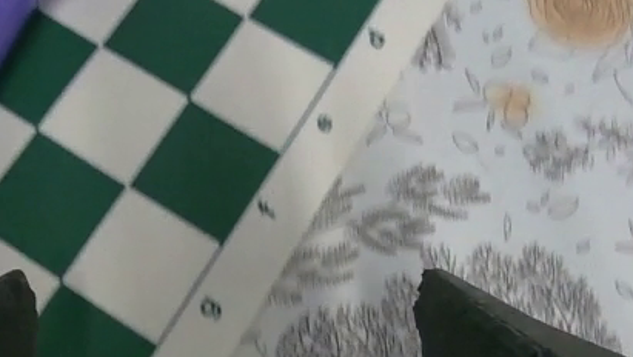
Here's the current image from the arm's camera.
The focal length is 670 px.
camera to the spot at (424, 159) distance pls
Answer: About 0.230 m
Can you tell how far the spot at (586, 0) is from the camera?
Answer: About 0.259 m
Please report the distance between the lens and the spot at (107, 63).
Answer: About 0.222 m
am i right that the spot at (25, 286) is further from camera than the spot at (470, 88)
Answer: No
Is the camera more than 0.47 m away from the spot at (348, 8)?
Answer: No
